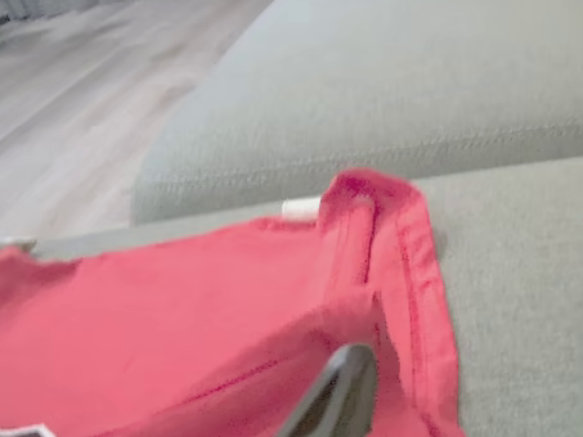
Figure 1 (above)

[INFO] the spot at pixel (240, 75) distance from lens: 72.6 cm
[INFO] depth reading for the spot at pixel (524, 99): 52.2 cm
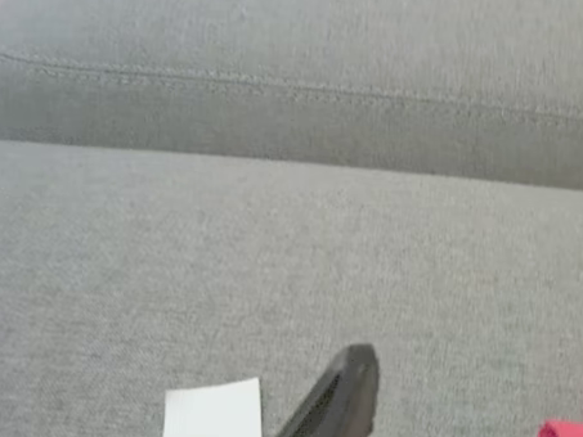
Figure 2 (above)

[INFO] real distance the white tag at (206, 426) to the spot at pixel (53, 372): 5.1 cm
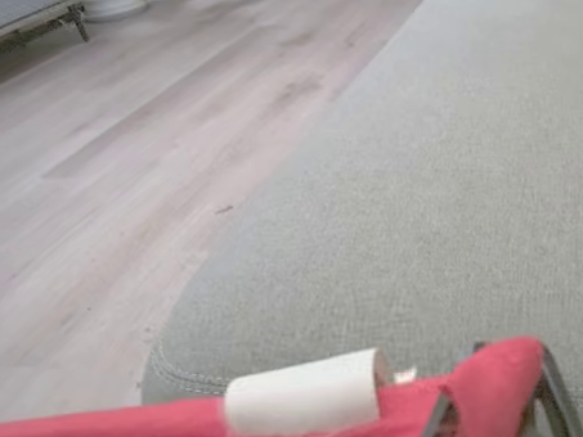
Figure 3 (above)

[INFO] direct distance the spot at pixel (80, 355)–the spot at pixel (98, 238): 36.7 cm
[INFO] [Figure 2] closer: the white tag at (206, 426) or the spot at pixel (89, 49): the white tag at (206, 426)
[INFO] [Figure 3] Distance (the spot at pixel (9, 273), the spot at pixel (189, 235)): 33.0 cm
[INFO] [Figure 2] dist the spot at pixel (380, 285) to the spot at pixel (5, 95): 32.7 cm
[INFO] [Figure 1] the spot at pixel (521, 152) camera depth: 50.5 cm
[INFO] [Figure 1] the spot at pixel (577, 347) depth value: 21.2 cm
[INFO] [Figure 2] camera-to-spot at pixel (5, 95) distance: 46.8 cm
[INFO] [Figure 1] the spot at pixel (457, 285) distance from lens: 26.5 cm
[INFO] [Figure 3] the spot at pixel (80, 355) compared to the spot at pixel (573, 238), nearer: the spot at pixel (573, 238)
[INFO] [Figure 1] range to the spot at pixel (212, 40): 260.0 cm
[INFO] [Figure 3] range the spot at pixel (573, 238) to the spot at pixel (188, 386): 25.2 cm
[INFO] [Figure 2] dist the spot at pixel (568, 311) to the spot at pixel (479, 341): 3.7 cm
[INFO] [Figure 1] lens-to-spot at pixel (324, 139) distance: 56.5 cm
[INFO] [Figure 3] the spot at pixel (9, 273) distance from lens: 136.2 cm
